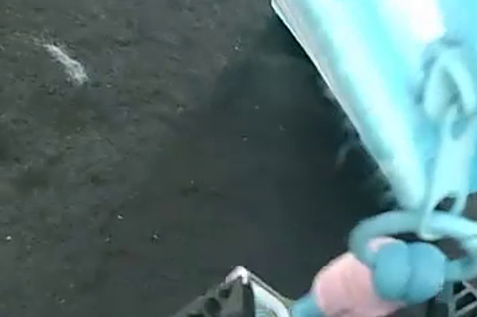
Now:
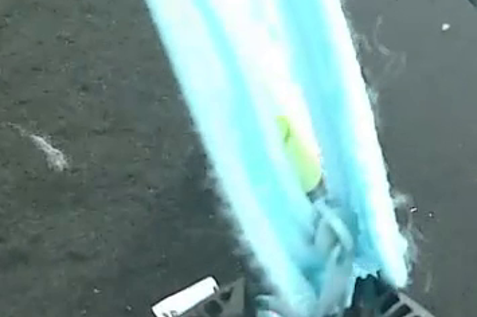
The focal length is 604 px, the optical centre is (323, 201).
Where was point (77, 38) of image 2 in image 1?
out of view
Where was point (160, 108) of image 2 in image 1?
[189, 17]
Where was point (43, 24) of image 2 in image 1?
out of view
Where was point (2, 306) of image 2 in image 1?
[19, 232]
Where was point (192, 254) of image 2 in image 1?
[224, 181]
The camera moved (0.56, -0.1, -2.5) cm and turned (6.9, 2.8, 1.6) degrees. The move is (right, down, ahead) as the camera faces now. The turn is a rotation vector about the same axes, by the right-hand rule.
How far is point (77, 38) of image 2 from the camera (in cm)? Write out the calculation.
Same point in image 1: out of view, so can't triangulate
Estimated depth ≈ 29.4 cm
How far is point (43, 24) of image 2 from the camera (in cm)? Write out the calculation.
Same point in image 1: out of view, so can't triangulate
Estimated depth ≈ 29.2 cm
